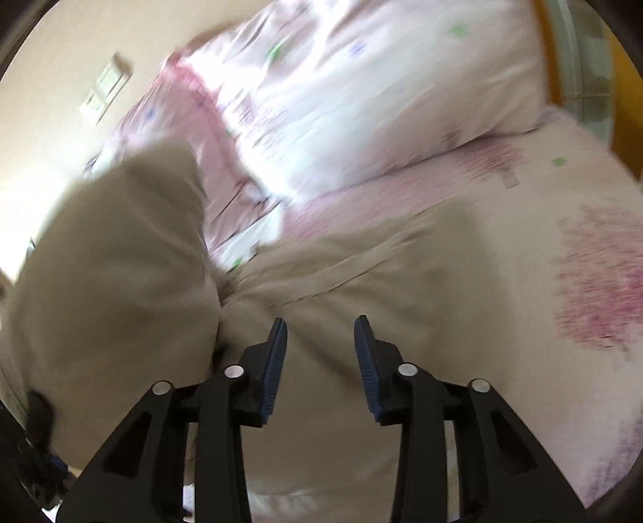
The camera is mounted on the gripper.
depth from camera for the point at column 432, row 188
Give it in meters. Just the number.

0.298

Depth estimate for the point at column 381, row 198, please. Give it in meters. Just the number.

0.332

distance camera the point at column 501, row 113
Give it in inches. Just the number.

9.1

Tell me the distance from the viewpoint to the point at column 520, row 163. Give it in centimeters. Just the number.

24.1

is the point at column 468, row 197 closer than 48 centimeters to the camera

Yes.

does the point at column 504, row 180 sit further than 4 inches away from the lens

Yes.

